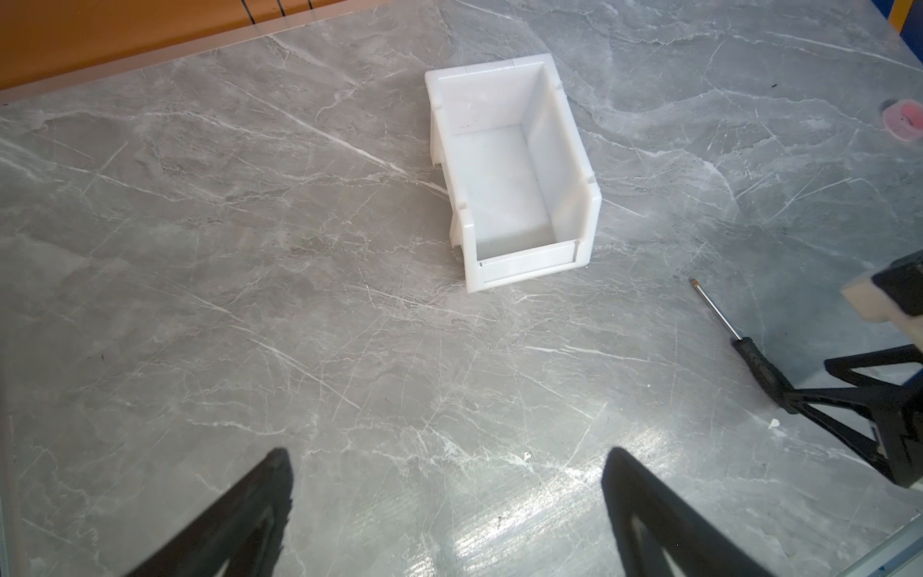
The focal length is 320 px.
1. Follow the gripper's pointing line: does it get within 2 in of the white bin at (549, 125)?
no
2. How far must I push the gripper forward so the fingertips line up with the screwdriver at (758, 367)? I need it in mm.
185 mm
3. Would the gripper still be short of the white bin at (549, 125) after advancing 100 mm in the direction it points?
yes
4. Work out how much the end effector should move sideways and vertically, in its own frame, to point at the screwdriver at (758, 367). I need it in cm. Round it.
31 cm right; 12 cm down
